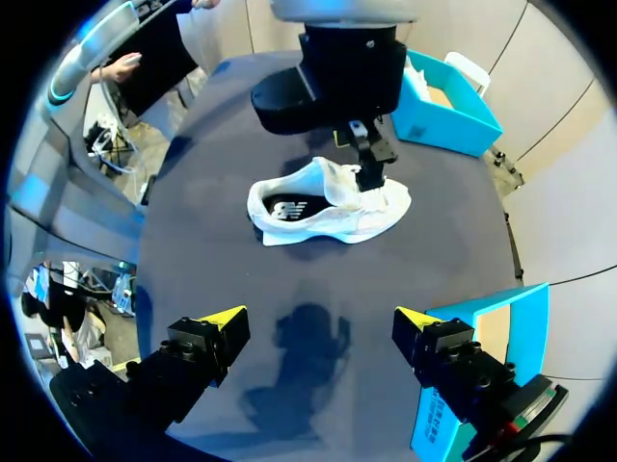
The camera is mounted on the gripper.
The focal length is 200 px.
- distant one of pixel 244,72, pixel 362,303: pixel 244,72
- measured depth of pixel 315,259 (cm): 36
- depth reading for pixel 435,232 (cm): 39
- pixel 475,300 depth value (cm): 33
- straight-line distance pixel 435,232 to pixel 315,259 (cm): 26
